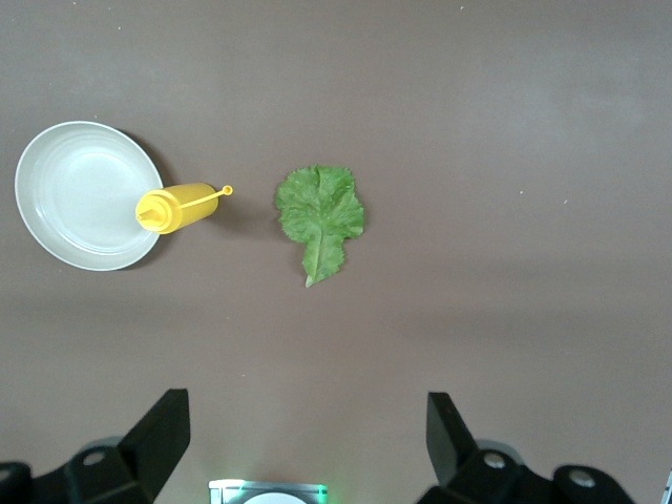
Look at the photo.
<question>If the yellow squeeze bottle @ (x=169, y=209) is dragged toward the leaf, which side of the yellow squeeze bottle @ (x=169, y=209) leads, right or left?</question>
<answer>right</answer>
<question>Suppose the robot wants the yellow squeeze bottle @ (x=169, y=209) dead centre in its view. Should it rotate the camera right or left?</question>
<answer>left</answer>
